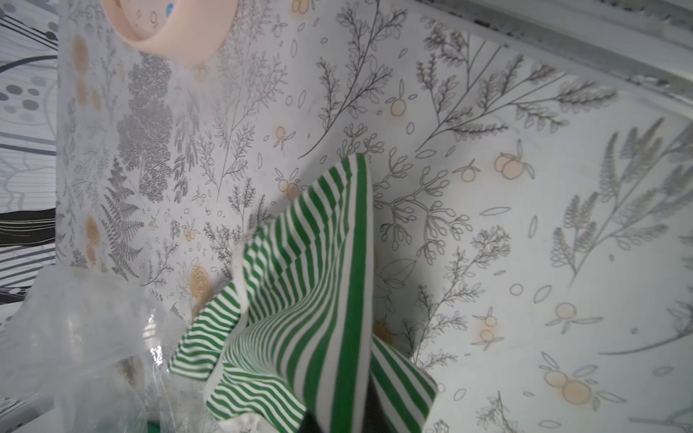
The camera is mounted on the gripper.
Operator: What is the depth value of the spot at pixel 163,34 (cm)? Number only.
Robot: 17
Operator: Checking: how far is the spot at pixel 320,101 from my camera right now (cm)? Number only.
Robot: 17
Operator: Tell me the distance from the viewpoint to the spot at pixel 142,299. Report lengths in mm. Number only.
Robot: 321
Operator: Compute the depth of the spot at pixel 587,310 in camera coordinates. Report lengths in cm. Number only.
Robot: 12
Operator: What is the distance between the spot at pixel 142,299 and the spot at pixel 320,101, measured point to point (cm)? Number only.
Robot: 34
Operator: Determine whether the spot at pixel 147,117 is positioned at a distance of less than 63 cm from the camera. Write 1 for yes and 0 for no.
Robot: 1
